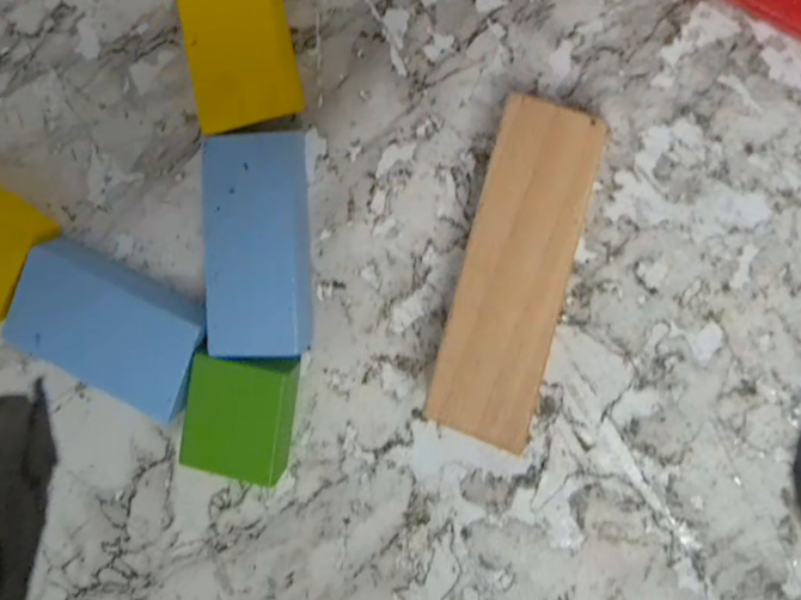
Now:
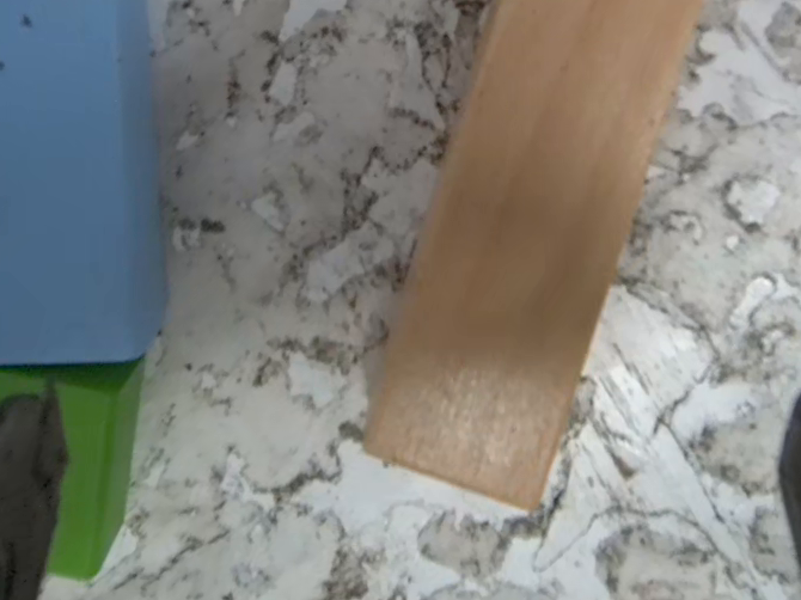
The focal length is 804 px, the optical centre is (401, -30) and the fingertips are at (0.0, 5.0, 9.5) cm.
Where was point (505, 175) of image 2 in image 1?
[496, 256]
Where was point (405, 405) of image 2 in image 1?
[449, 398]
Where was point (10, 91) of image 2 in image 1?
[236, 205]
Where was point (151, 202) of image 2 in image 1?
[307, 270]
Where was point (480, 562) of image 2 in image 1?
[497, 503]
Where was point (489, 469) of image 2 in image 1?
[500, 441]
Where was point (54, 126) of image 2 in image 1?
[259, 225]
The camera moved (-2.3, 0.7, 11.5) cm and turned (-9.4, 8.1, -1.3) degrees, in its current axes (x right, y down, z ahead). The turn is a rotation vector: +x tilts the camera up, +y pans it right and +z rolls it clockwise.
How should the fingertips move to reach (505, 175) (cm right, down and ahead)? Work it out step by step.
In image 1: (496, 256)
Lens distortion: small
Without the rotation = (496, 256) rotated by (9.4, -8.1, 1.3) degrees = (375, 114)
Shift in x = 375 - 505 = -130 px
Pixels from centre = 375 - 401 = -26 px
Depth = (focal length * move right - pixels from centre * move ahead) / shift = (804 * (-2.3) - (-26) * 11.5) / (-130) = (-1849.2 - (-299)) / (-130) = -1550.2 / (-130) = 11.9 cm
Right of the camera ~ 1.5 cm
Down from the camera ~ 2.8 cm
Offset = (right, down, depth) - fingertips = (1.5, 2.8, 11.9) - (0.0, 5.0, 9.5) = (1.5, -2.2, 2.4) cm
Between the fingers? no
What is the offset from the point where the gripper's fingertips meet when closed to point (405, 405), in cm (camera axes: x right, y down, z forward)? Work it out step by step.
In image 1: (449, 398)
Lens distortion: small, but non-square pixels can throw off triangulation
Depth by eye ~ 12.8 cm
Right of the camera ~ 0.1 cm
Down from the camera ~ 6.5 cm
Offset = (right, down, depth) - fingertips = (0.1, 6.5, 12.8) - (0.0, 5.0, 9.5) = (0.1, 1.5, 3.3) cm
Between the fingers? no
